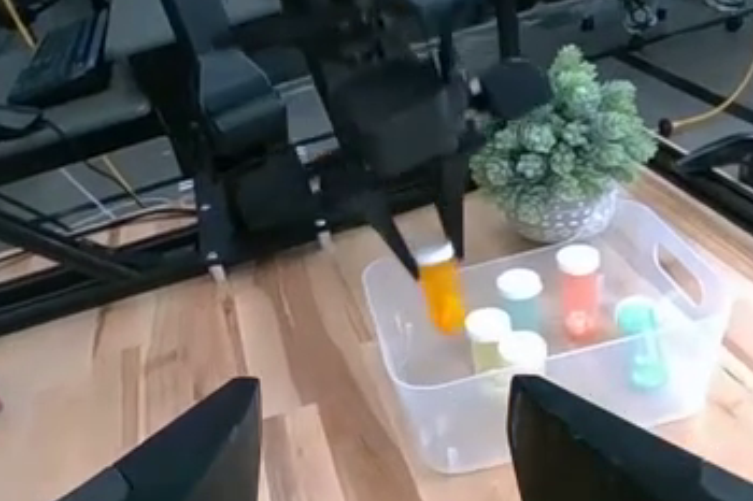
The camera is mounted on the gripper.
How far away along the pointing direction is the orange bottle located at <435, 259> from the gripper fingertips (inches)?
13.2 in from the fingertips.
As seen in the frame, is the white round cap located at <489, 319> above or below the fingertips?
In the frame, the white round cap located at <489, 319> is above the fingertips.
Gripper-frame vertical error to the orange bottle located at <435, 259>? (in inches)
In gripper coordinates, the vertical correction needed to align with the orange bottle located at <435, 259> is 3.5 in down.
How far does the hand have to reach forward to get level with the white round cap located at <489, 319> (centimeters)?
It's 29.2 cm.
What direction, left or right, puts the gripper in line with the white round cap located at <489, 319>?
For the white round cap located at <489, 319>, it's right.
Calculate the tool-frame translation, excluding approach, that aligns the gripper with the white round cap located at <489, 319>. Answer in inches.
Aligning the claw with the white round cap located at <489, 319> in the gripper's frame takes 3.4 in right and 4.5 in down.
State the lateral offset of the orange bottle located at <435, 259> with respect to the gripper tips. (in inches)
My estimate is 2.3 in right.
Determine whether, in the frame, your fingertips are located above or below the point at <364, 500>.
The fingertips appear above the point at <364, 500> in the frame.
